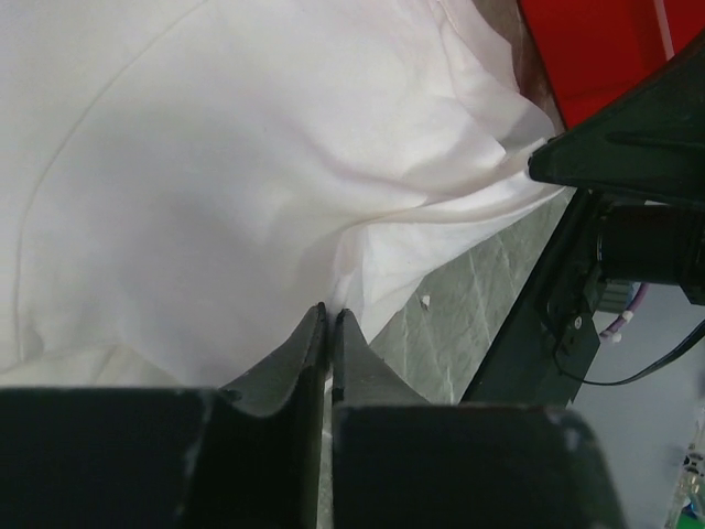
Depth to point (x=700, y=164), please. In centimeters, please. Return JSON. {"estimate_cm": 17.6}
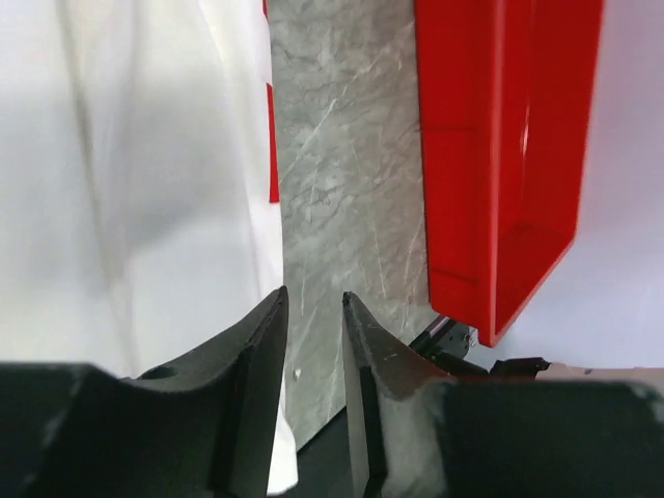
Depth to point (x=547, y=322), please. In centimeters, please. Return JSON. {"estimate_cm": 67.3}
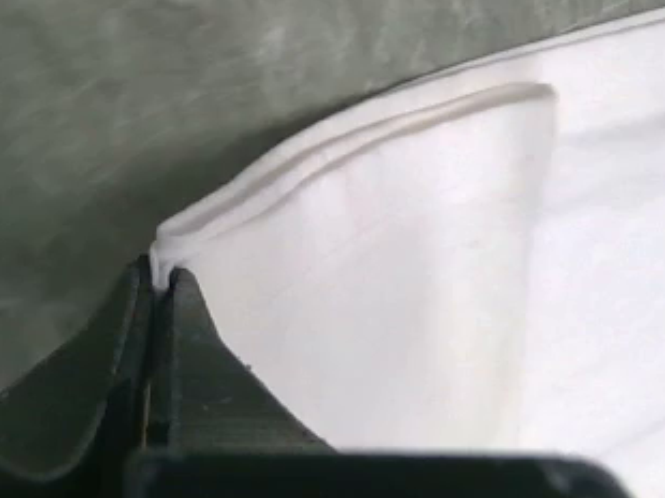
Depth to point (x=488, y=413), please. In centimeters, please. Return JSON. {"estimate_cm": 27.7}
